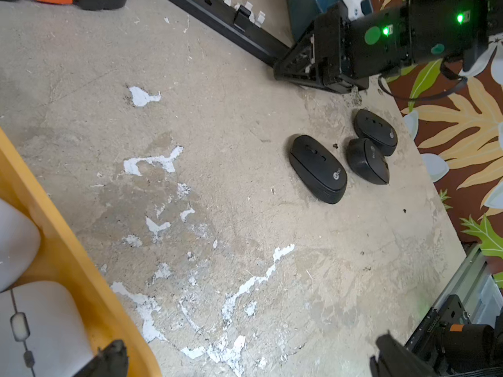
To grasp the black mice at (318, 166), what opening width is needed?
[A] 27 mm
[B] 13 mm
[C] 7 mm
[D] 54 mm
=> D
